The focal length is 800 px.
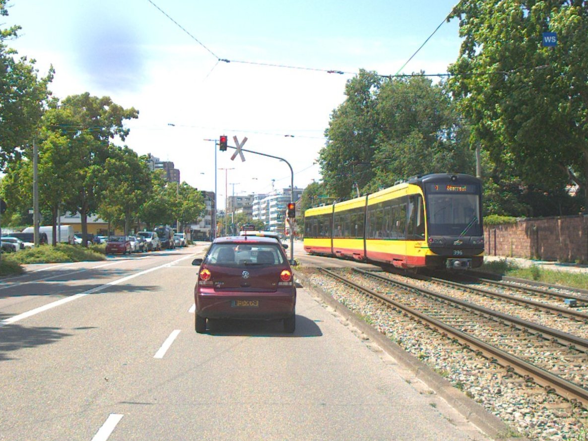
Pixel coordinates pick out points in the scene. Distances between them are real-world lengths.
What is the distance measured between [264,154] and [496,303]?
24.6m

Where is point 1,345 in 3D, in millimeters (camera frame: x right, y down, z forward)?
(-3987, 1617, 10731)

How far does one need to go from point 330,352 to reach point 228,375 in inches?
91.2

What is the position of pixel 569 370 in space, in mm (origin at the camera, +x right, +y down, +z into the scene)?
(3285, 1705, 9692)

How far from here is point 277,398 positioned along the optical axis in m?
7.44

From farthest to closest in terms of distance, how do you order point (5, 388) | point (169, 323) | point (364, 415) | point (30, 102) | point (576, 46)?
1. point (30, 102)
2. point (576, 46)
3. point (169, 323)
4. point (5, 388)
5. point (364, 415)

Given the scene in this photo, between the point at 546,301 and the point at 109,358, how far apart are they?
12.6m

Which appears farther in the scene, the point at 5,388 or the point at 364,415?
the point at 5,388

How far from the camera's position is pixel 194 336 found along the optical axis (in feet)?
39.2

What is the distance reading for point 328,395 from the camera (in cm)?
765

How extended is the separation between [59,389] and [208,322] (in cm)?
503

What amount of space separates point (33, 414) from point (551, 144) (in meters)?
29.9

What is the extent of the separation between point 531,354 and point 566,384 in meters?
2.75

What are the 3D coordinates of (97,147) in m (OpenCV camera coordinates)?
(-15.03, -5.34, 60.66)

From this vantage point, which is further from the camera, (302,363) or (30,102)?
(30,102)

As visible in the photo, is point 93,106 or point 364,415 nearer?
point 364,415

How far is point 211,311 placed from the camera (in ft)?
39.7

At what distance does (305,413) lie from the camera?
6800 mm

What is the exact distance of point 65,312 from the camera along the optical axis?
15.4 meters

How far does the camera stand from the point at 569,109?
104 ft

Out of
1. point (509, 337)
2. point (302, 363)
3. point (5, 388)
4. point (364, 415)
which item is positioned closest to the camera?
point (364, 415)

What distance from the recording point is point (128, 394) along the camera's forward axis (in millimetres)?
7626

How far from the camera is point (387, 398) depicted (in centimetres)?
764
